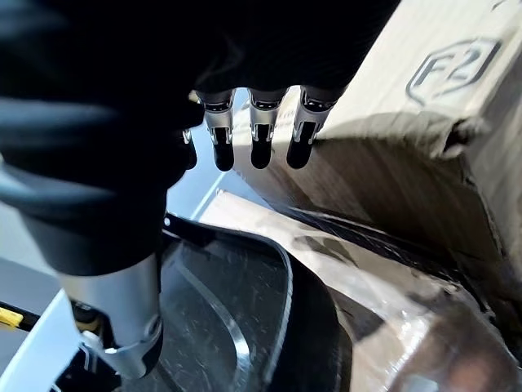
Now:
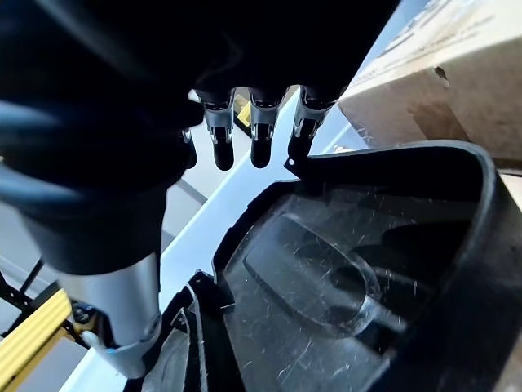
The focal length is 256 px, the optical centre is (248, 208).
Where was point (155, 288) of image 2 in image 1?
on the gripper
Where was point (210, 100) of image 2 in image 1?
on the gripper
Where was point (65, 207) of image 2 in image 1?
on the gripper
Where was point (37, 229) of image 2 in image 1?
on the gripper
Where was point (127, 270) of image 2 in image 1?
on the gripper
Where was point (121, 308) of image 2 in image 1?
on the gripper
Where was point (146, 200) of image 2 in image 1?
on the gripper
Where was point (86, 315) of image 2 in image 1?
on the gripper
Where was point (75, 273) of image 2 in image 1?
on the gripper
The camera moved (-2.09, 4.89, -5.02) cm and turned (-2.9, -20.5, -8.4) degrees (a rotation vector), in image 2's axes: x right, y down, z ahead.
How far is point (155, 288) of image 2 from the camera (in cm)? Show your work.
Same point in image 1: it moves with the camera, so can't triangulate
Depth by eye ~ 11.4 cm
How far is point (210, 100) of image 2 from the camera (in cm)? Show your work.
Same point in image 1: it moves with the camera, so can't triangulate
Depth by eye ~ 11.7 cm
